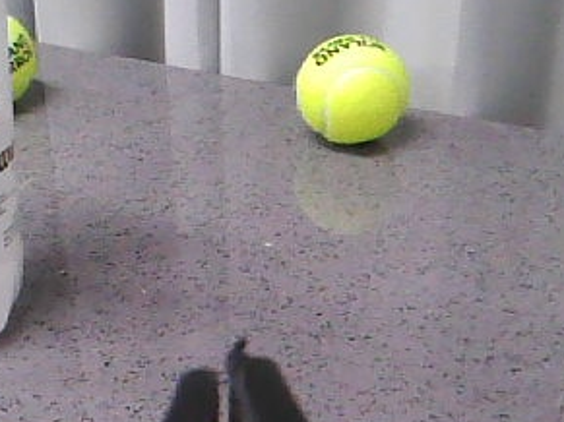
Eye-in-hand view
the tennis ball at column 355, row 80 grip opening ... 66 mm
